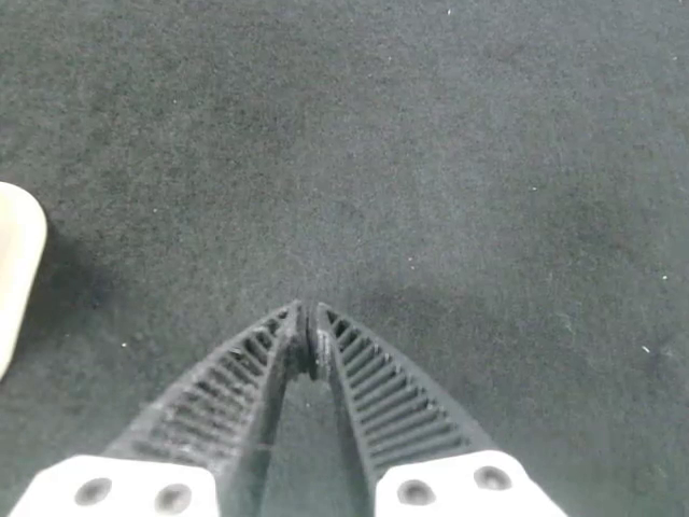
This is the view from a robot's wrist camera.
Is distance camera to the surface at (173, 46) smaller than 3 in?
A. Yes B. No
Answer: B
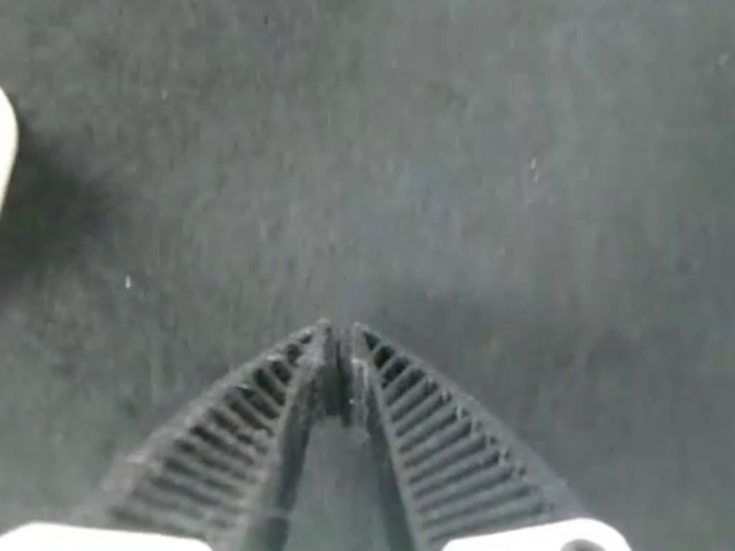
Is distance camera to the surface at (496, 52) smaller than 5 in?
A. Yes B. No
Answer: B
